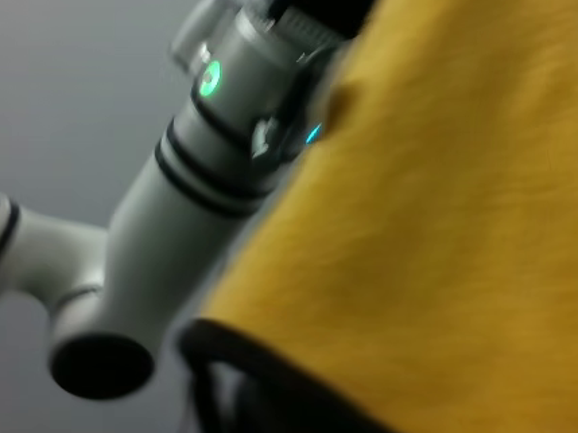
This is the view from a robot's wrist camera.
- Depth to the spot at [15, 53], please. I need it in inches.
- 24.9 inches
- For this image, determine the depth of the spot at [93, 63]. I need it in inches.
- 25.4 inches
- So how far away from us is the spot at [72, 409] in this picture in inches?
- 25.6 inches
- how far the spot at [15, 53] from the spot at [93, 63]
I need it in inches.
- 2.3 inches
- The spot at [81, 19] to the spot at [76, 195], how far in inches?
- 5.5 inches
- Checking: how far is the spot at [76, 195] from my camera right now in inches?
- 25.4 inches
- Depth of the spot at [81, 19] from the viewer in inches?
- 25.3 inches
